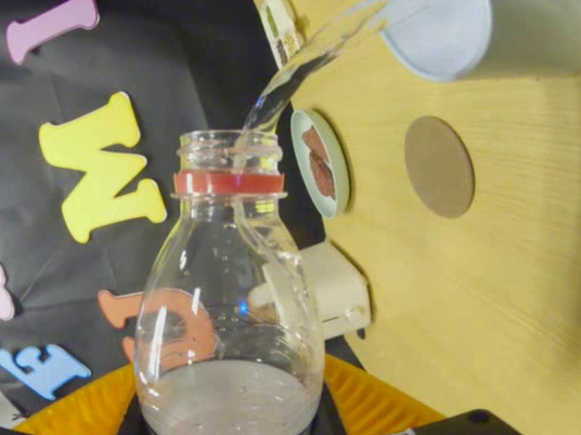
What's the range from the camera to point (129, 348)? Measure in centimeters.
Somewhere near 88.8 cm.
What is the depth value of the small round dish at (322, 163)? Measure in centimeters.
Roughly 53.9 cm.
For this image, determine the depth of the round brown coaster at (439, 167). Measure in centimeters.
28.6 cm.
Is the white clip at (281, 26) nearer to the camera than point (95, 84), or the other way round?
I'd say the white clip at (281, 26).
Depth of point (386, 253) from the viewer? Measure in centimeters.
About 50.6 cm.
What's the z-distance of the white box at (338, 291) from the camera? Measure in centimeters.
The white box at (338, 291) sits about 55.5 cm away.
